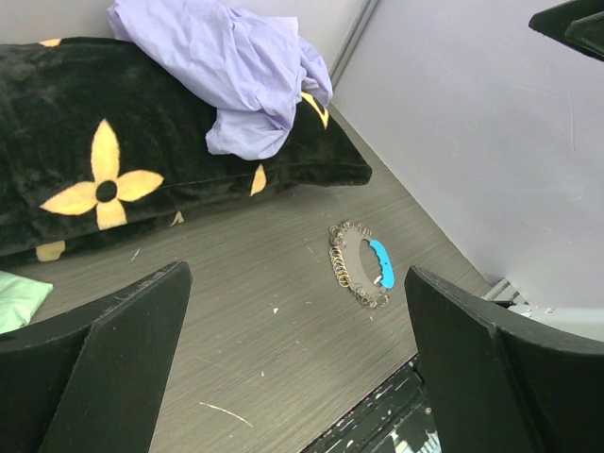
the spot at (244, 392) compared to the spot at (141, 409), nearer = the spot at (141, 409)
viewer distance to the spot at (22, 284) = 48.2 cm
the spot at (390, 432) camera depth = 56.9 cm
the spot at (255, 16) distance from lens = 53.8 cm
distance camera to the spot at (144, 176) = 49.6 cm
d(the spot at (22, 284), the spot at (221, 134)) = 33.0 cm
